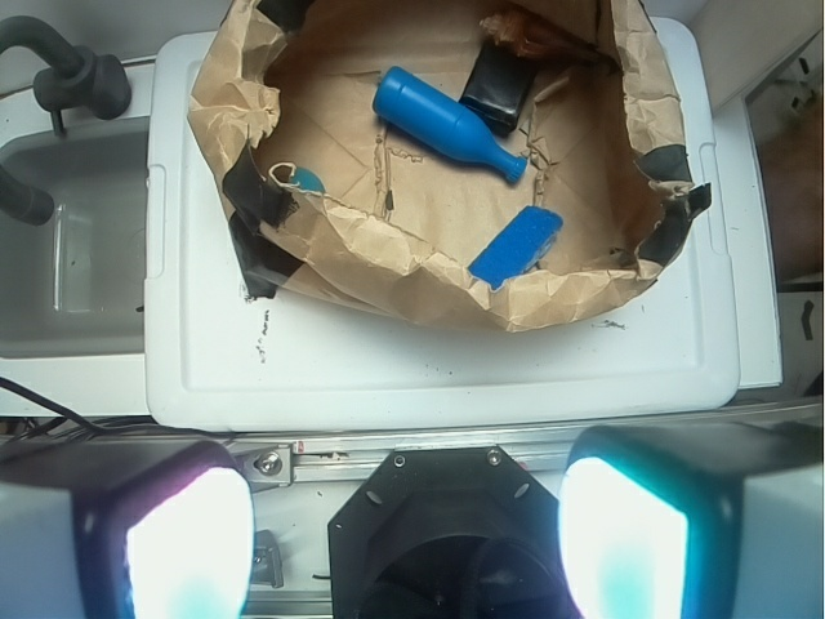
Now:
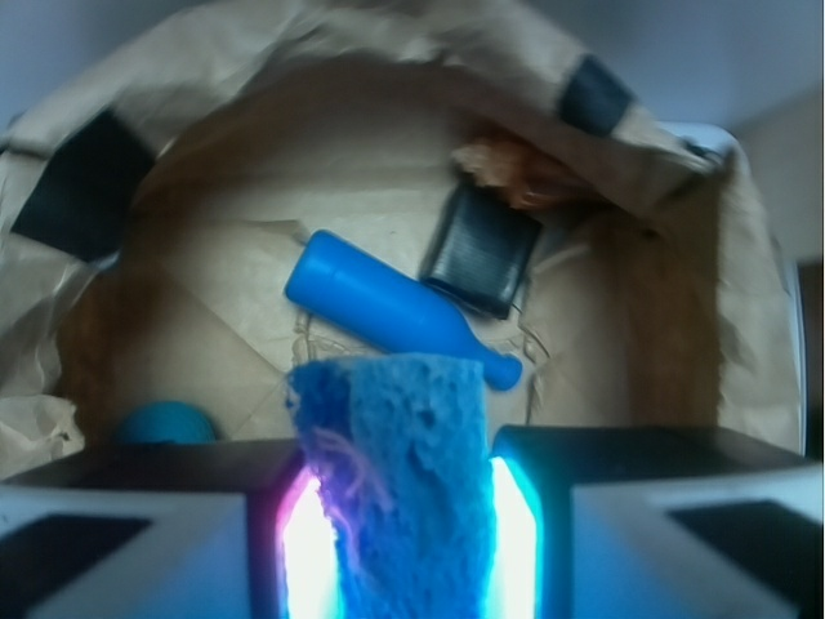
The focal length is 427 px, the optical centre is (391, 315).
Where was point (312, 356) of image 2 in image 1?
[387, 157]
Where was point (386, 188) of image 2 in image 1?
[437, 56]
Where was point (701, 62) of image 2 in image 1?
out of view
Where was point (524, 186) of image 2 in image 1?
[523, 38]
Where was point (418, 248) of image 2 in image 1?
[457, 91]
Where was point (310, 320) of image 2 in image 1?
[386, 134]
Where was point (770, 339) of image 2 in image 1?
[646, 61]
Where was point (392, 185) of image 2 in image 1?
[441, 53]
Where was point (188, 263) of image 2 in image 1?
[310, 101]
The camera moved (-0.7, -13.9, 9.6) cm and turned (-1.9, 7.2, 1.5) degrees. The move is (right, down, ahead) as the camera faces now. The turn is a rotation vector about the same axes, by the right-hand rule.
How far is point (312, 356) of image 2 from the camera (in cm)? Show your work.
Match in image 1: (387, 157)
Lens distortion: small
Without the rotation = (387, 157) rotated by (1.9, -7.2, -1.5) degrees = (328, 140)
Shift in y = 140 - 356 = -216 px
Pixels from centre = 140 - 315 = -175 px
Depth = (focal length * move down - pixels from centre * move ahead) / shift = (427 * (-13.9) - (-175) * 9.6) / (-216) = (-5935.3 - (-1680)) / (-216) = -4255.3 / (-216) = 19.7 cm
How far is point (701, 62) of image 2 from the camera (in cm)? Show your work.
Match in image 1: out of view, so can't triangulate
Depth ≈ 16.9 cm
